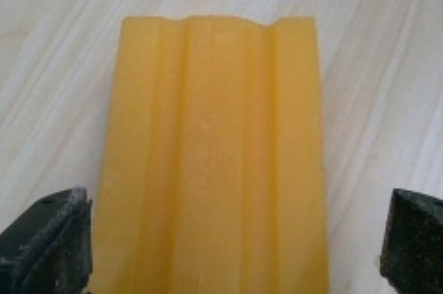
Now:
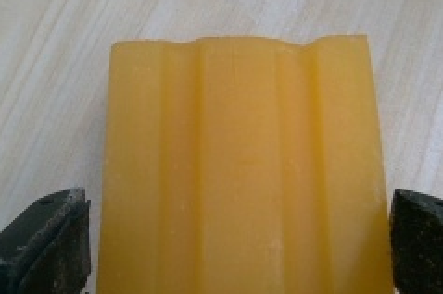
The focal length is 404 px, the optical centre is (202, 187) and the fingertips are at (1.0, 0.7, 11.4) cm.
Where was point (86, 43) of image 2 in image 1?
[103, 29]
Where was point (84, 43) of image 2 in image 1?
[102, 29]
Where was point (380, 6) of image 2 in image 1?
[337, 10]
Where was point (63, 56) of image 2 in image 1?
[85, 38]
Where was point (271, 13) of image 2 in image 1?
[251, 12]
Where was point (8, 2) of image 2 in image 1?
out of view
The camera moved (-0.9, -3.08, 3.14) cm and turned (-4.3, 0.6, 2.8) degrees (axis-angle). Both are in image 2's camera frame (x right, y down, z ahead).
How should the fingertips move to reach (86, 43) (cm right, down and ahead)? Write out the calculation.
Same point in image 1: (103, 29)
Lens distortion: small
Corrected for the turn = (103, 29) rotated by (4.3, -0.6, -2.8) degrees = (87, -2)
Parallax in y = -2 - 43 = -45 px
Pixels from centre = -2 - 187 = -189 px
Depth = (focal length * move down - pixels from centre * move ahead) / parallax = (404 * (-3.08) - (-189) * 3.14) / (-45) = (-1244.32 - (-593.46)) / (-45) = -650.86 / (-45) = 14.5 cm
Right of the camera = (x - centre x) * depth / focal length = (86 - 202) * 14.5 / 404 = -4.2 cm
Down from the camera = (y - centre y) * depth / focal length = (43 - 187) * 14.5 / 404 = -5.2 cm
Offset = (right, down, depth) - fingertips = (-4.2, -5.2, 14.5) - (1.0, 0.7, 11.4) = (-5.2, -5.9, 3.1) cm
Between the fingers? no
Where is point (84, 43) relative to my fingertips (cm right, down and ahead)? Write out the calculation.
Same point in image 1: (102, 29)
Lens distortion: small
Corrected for the turn = (102, 29) rotated by (4.3, -0.6, -2.8) degrees = (86, -2)
Parallax in y = -2 - 43 = -45 px
Pixels from centre = -2 - 187 = -189 px
Depth = (focal length * move down - pixels from centre * move ahead) / parallax = (404 * (-3.08) - (-189) * 3.14) / (-45) = (-1244.32 - (-593.46)) / (-45) = -650.86 / (-45) = 14.5 cm
Right of the camera = (x - centre x) * depth / focal length = (84 - 202) * 14.5 / 404 = -4.2 cm
Down from the camera = (y - centre y) * depth / focal length = (43 - 187) * 14.5 / 404 = -5.2 cm
Offset = (right, down, depth) - fingertips = (-4.2, -5.2, 14.5) - (1.0, 0.7, 11.4) = (-5.2, -5.9, 3.1) cm
Between the fingers? no
